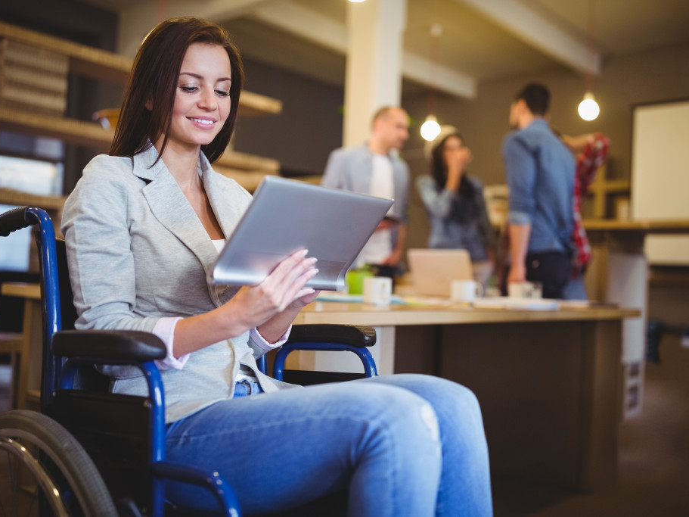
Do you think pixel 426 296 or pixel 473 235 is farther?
pixel 473 235

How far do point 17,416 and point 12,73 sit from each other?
9.58ft

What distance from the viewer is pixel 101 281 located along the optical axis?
94 centimetres

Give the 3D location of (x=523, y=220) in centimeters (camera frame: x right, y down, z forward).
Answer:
(74, -16, 272)

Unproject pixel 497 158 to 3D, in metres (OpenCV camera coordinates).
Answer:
(1.89, -1.24, 8.09)

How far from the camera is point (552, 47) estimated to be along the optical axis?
6543 mm

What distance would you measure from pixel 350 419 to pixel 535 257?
213 centimetres

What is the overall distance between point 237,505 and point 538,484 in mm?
1982

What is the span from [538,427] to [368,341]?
1593 mm

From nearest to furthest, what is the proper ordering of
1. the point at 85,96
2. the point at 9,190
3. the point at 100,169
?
the point at 100,169 < the point at 9,190 < the point at 85,96

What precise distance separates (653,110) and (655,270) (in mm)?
1698

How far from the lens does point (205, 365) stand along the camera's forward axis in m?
1.00

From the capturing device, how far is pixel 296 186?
0.82 metres

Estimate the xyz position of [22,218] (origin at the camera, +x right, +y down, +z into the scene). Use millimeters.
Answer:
(-493, -61, 996)

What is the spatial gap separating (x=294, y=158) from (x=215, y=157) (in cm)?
697

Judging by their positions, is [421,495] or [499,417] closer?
[421,495]

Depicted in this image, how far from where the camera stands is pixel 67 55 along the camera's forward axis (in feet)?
11.7

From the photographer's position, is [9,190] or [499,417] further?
[9,190]

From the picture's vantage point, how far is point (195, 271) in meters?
1.03

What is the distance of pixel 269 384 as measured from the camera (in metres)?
1.07

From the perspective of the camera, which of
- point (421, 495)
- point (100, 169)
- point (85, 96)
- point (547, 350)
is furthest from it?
point (85, 96)

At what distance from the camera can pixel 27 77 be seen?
3376 millimetres

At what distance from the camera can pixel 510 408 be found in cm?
254
